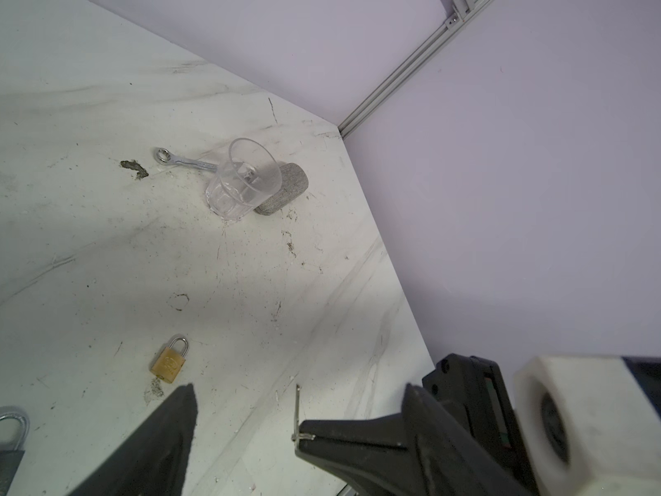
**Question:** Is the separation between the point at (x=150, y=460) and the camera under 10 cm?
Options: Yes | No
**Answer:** Yes

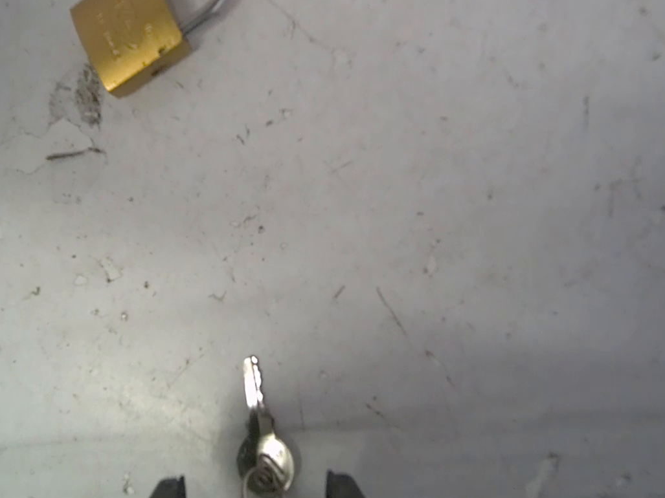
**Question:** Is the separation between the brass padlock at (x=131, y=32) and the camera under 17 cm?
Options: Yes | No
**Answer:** Yes

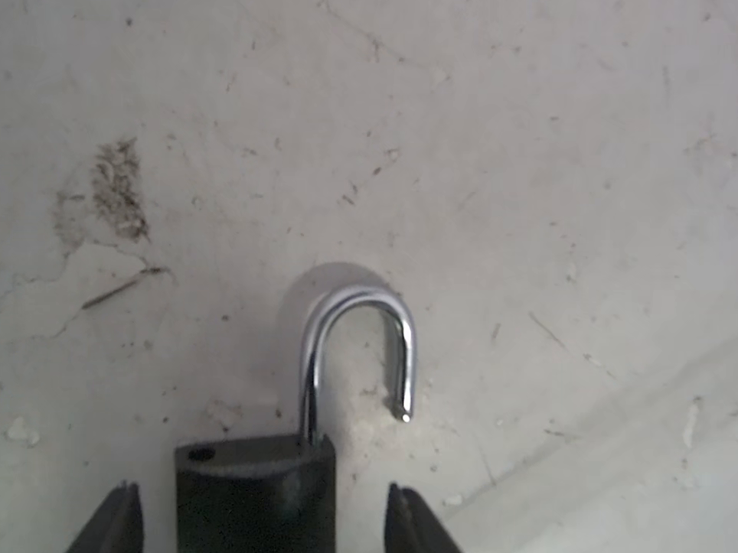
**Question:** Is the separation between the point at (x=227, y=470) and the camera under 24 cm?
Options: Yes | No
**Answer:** Yes

